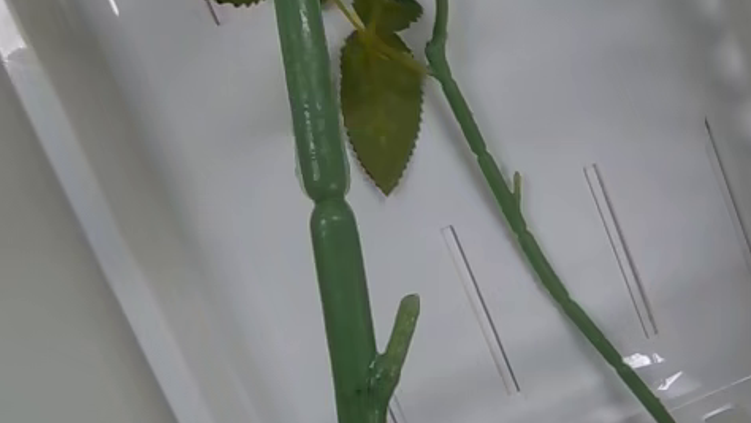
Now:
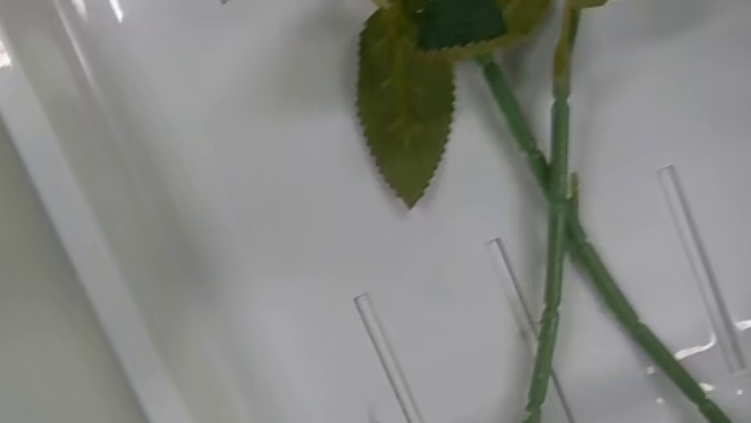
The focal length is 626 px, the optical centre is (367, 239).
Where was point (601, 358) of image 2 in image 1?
[538, 328]
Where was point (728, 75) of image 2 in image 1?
[643, 92]
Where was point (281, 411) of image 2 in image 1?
[267, 374]
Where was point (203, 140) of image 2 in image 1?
[202, 139]
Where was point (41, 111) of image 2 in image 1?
[68, 114]
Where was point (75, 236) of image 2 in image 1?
[95, 221]
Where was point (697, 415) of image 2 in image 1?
[618, 376]
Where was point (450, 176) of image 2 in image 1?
[414, 173]
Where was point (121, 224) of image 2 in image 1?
[133, 211]
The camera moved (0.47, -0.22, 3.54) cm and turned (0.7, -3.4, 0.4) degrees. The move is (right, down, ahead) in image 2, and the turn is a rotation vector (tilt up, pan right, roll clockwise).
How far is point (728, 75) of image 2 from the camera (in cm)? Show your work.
Same point in image 1: (643, 92)
Lens distortion: small
With the camera's turn undone = (643, 92) rotated by (-0.7, 3.4, -0.4) degrees = (687, 94)
Parallax in x = 687 − 728 = -41 px
Pixels from centre = 687 − 367 = 320 px
Depth = (focal length × move right − pixels from centre × move ahead) ÷ parallax = (626 × 0.47 − 320 × 3.54) ÷ (-41) = (294.22 − 1132.8) ÷ (-41) = -838.58 ÷ (-41) = 20.5 cm
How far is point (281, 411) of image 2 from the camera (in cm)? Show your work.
Same point in image 1: (267, 374)
Lens distortion: small
With the camera's turn undone = (267, 374) rotated by (-0.7, 3.4, -0.4) degrees = (306, 382)
Parallax in y = 382 − 411 = -29 px
Pixels from centre = 382 − 239 = 143 px
Depth = (focal length × move down − pixels from centre × move ahead) ÷ parallax = (626 × (-0.22) − 143 × 3.54) ÷ (-29) = (-137.72 − 506.22) ÷ (-29) = -643.94 ÷ (-29) = 22.2 cm
